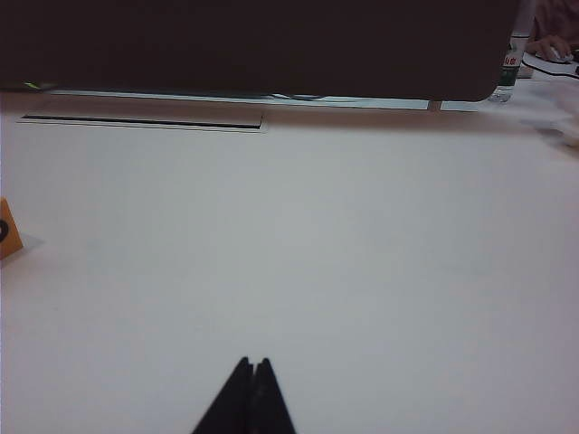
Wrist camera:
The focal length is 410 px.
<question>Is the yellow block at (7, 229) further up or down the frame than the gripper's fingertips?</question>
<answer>up</answer>
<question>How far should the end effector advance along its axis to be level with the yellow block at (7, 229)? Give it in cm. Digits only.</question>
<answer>22.4</answer>
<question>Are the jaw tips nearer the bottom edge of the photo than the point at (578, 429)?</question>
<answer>no</answer>
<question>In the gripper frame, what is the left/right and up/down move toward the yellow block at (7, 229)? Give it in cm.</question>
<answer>23.8 to the left / 11.0 down</answer>
